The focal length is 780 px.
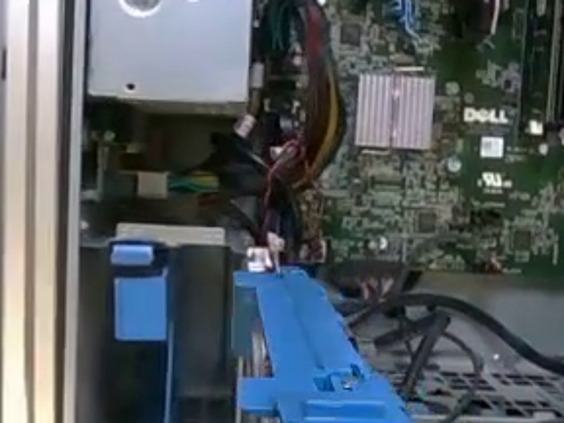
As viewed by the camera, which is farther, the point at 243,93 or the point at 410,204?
the point at 410,204

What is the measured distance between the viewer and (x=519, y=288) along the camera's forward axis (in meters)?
0.49

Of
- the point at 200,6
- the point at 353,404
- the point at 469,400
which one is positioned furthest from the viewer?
the point at 469,400

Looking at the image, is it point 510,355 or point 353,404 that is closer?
point 353,404

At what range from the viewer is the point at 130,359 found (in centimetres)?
39.9

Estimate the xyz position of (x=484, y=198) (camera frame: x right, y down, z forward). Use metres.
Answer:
(0.122, -0.007, 0.473)

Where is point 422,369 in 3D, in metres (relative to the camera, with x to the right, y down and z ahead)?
(0.084, 0.096, 0.471)

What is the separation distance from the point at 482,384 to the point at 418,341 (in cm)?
4.8

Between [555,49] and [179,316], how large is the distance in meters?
0.27

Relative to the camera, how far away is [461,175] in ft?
1.54

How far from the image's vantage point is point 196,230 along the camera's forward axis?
0.32 meters

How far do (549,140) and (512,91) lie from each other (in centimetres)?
3.7

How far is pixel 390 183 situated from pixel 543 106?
9.9 cm

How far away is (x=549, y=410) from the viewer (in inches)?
16.21

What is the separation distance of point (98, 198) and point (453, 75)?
0.24 m

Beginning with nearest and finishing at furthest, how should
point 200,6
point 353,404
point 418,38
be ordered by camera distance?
point 353,404, point 200,6, point 418,38

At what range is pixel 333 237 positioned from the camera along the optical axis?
0.47 metres

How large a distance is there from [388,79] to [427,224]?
8.9cm

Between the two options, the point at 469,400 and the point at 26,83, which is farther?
the point at 26,83

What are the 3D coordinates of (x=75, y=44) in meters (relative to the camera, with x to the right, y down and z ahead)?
(-0.080, -0.065, 0.300)

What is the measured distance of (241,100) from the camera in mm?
310

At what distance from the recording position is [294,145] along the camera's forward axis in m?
0.41

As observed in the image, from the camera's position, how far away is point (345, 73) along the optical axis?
0.46 meters
